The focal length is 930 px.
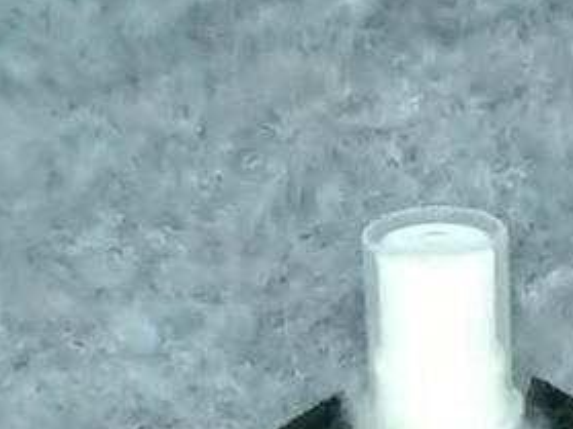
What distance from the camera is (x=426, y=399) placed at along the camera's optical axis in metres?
0.115

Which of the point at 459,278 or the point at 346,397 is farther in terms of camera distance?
the point at 346,397

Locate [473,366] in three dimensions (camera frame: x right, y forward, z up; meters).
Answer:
(0.023, 0.114, -0.019)

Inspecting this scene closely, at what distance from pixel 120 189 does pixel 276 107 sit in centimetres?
2.5

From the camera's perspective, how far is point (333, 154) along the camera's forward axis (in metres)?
0.124

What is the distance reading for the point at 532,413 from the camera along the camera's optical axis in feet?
0.385

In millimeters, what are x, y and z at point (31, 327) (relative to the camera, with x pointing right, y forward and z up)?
(-36, 139, -16)

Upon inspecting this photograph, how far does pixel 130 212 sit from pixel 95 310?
16 millimetres

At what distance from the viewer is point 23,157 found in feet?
0.431

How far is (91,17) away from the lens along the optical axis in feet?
0.407

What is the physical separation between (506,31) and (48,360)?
8.0 cm

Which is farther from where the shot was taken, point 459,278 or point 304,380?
point 304,380

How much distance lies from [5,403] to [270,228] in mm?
49

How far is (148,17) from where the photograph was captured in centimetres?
12.3

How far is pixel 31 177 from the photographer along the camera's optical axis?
0.132 m

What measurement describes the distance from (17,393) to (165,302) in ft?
0.090

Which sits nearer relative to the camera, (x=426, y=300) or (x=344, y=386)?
(x=426, y=300)

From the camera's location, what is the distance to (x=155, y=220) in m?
0.131

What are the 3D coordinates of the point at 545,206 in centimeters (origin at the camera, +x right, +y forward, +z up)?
(3.5, 12.2, 0.1)

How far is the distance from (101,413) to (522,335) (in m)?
0.063

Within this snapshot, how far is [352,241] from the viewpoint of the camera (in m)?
0.128
